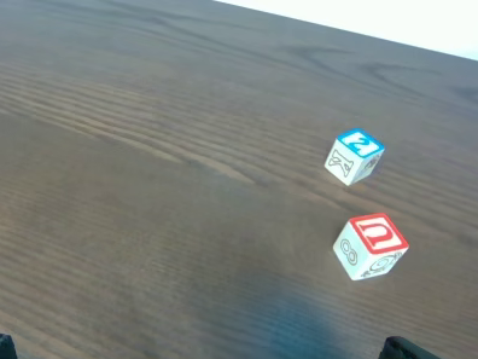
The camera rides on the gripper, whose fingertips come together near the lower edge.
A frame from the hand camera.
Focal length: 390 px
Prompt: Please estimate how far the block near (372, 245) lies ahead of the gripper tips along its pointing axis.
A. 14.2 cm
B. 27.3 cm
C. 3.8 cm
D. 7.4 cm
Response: A.

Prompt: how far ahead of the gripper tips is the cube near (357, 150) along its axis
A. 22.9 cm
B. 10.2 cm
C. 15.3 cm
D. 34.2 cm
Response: A.

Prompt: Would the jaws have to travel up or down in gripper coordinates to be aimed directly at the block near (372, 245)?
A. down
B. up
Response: A.

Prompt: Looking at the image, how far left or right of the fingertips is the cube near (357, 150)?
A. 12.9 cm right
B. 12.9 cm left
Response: A.

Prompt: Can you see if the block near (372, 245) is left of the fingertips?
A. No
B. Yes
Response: A.

